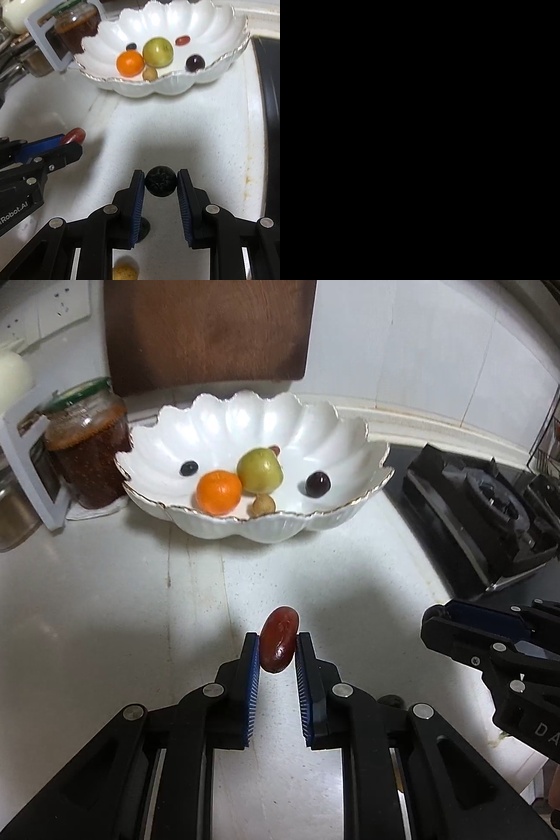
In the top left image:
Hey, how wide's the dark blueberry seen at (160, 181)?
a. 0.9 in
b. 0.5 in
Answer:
a
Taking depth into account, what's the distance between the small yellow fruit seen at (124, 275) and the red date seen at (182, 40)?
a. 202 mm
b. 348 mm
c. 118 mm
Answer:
b
